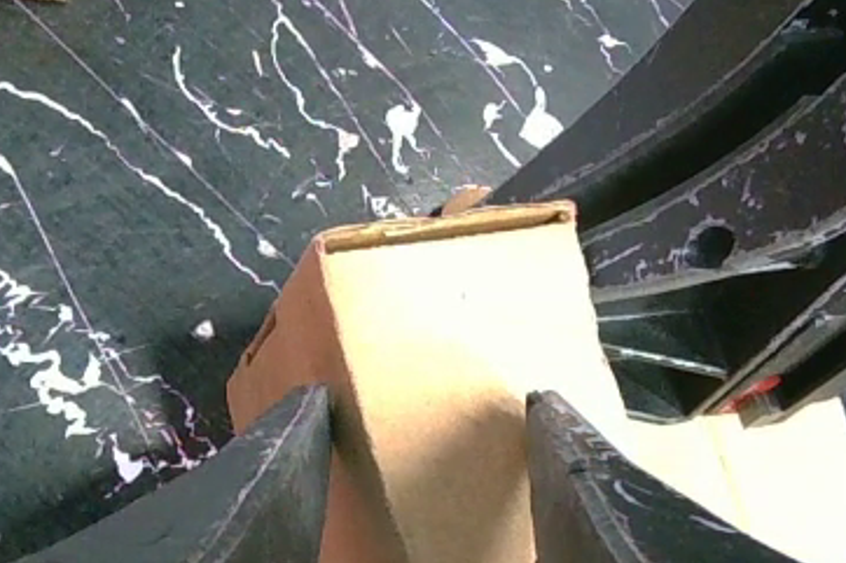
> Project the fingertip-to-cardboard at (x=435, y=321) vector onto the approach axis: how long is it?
0.5 in
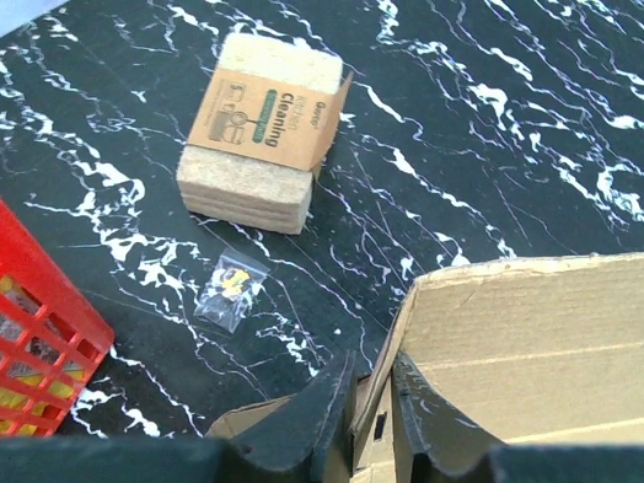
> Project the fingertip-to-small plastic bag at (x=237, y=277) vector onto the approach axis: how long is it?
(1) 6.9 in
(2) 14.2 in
1
